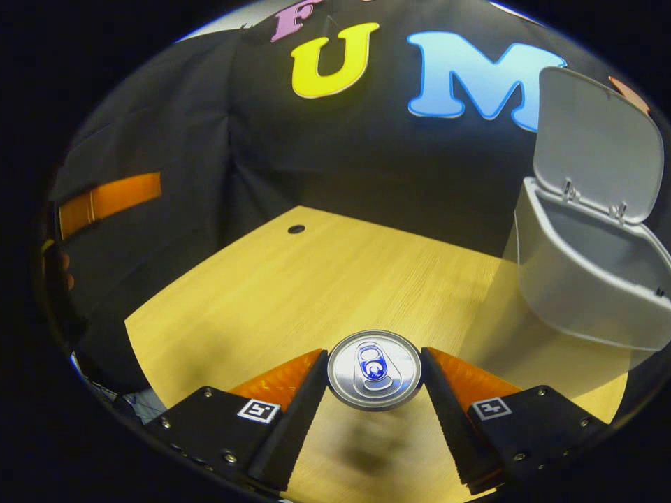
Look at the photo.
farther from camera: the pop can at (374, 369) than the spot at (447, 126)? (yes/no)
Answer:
no
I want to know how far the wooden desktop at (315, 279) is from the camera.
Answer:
about 18.6 inches
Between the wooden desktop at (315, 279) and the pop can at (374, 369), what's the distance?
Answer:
about 14.3 inches
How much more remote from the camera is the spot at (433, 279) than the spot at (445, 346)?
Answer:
about 5.2 inches
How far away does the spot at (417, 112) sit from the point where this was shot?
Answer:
about 14.2 inches
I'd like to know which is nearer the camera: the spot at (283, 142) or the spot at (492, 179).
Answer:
the spot at (492, 179)
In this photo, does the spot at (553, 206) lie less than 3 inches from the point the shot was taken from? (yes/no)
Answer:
no
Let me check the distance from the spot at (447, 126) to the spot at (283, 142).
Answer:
about 19.8 inches
